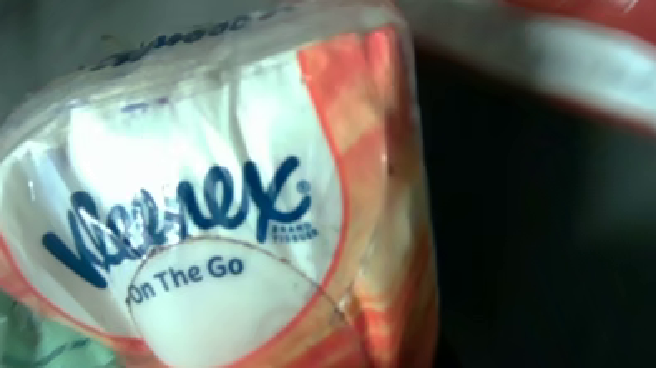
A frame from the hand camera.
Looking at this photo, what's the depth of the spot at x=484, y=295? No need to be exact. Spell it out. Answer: ten centimetres
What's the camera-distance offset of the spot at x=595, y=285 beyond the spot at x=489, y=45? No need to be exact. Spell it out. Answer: two centimetres
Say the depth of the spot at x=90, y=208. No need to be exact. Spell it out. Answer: five centimetres
